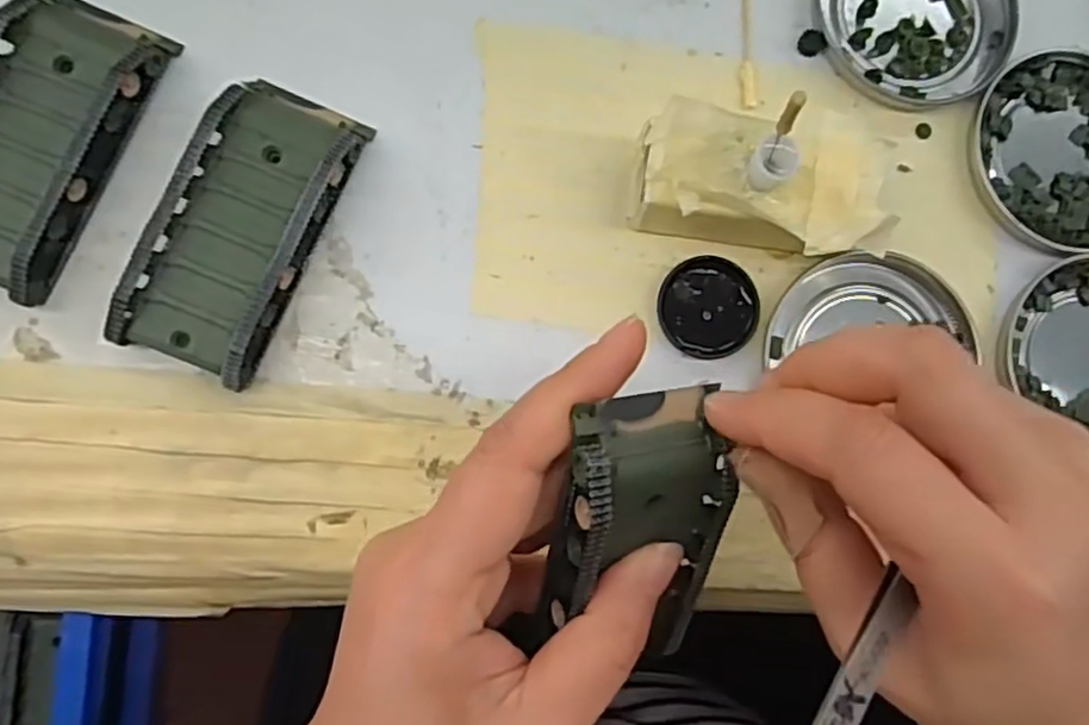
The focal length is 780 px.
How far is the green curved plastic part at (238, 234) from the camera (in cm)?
25.4
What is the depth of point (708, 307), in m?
0.27
